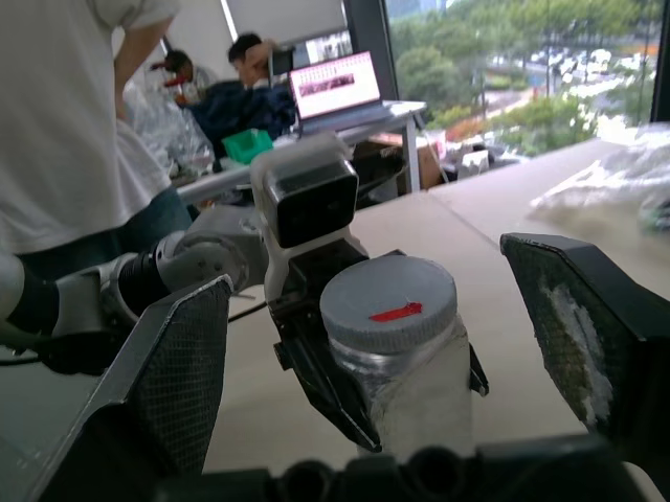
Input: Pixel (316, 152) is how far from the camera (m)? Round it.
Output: roughly 0.20 m
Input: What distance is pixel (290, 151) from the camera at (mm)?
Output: roughly 203 mm
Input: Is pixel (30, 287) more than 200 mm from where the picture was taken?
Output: yes
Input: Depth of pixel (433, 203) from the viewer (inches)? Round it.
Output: roughly 26 in
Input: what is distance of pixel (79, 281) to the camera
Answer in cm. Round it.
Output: roughly 33 cm
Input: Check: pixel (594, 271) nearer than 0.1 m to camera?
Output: yes
